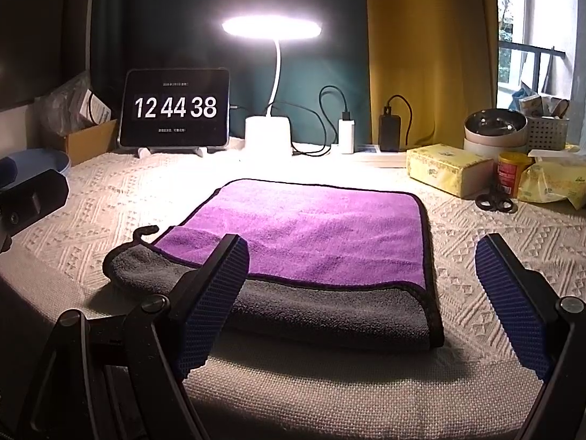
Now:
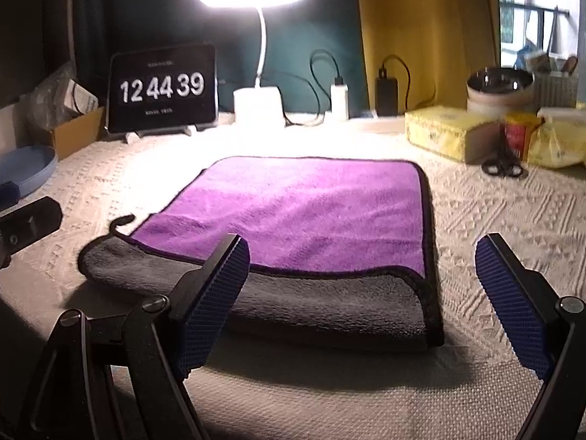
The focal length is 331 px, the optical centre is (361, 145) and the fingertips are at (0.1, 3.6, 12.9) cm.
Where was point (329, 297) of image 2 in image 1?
[345, 305]
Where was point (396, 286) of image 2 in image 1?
[402, 297]
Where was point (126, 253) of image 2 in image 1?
[151, 260]
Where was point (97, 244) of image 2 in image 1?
[123, 250]
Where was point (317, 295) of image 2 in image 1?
[333, 303]
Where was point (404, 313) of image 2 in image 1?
[410, 319]
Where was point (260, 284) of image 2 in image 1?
[283, 293]
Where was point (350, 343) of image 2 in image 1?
[363, 343]
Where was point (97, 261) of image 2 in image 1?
[124, 265]
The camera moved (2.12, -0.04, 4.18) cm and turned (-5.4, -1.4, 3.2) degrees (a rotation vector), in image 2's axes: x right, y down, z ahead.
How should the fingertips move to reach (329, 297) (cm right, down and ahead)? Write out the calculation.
Same point in image 1: (345, 305)
Lens distortion: noticeable, but triangulation still works here
Corrected for the turn = (345, 305) rotated by (5.4, 1.4, -3.2) degrees = (361, 268)
Parallax in x = 361 - 329 = 32 px
Pixels from centre = 361 - 361 = 0 px
Depth = (focal length * move right - pixels from centre * move ahead) / parallax = (331 * 2.12 - 0 * 4.18) / 32 = (701.72 - 0) / 32 = 701.72 / 32 = 21.9 cm
Right of the camera ≈ -2.2 cm
Down from the camera ≈ 10.9 cm
From the fingertips = (right, down, depth) - fingertips = (-2.2, 10.9, 21.9) - (0.1, 3.6, 12.9) = (-2.3, 7.3, 9.0) cm
Between the fingers? no
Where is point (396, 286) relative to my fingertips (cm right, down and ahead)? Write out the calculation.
Same point in image 1: (402, 297)
Lens distortion: too large to triangulate
Depth by eye ≈ 21.6 cm
Right of the camera ≈ 2.5 cm
Down from the camera ≈ 9.8 cm
From the fingertips = (right, down, depth) - fingertips = (2.5, 9.8, 21.6) - (0.1, 3.6, 12.9) = (2.4, 6.2, 8.7) cm
Between the fingers? no
